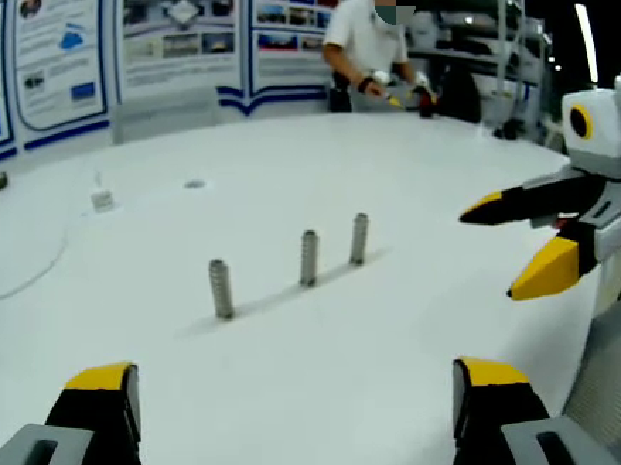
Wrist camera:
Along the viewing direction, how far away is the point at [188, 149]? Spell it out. Thirty inches.
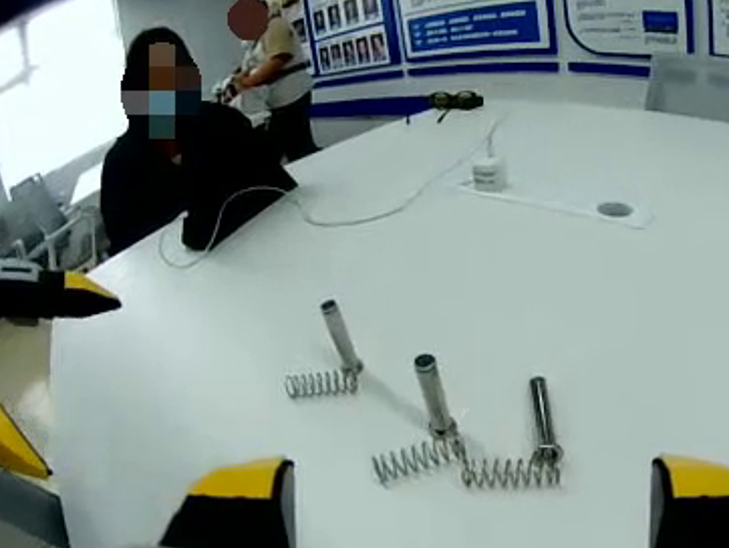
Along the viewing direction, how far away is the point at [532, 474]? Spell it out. Seven inches.
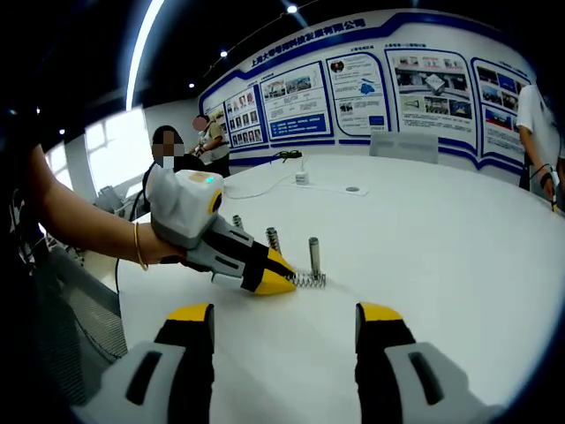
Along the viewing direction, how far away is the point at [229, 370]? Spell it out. Five inches.
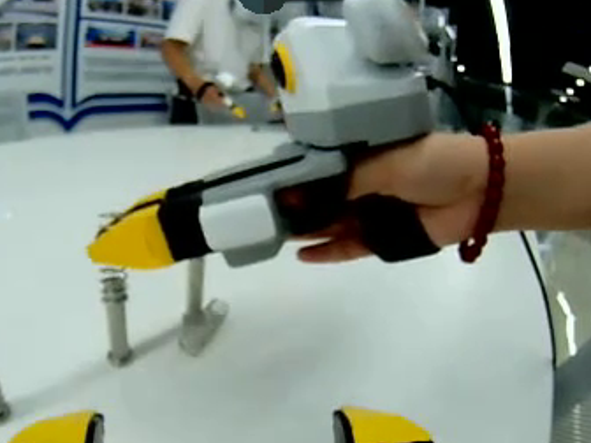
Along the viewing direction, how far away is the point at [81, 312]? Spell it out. Nine inches.
